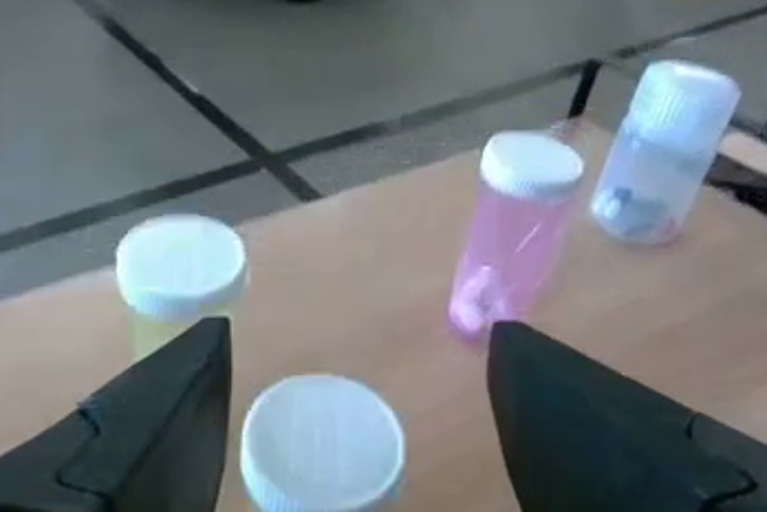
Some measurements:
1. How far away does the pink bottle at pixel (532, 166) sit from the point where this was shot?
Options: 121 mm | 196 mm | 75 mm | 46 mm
196 mm
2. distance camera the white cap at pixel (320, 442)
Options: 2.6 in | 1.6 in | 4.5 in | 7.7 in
4.5 in
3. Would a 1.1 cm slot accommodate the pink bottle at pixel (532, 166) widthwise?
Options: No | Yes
No
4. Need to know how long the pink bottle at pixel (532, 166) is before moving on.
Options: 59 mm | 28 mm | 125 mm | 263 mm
59 mm
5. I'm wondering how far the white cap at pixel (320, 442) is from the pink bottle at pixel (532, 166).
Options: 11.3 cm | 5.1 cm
11.3 cm
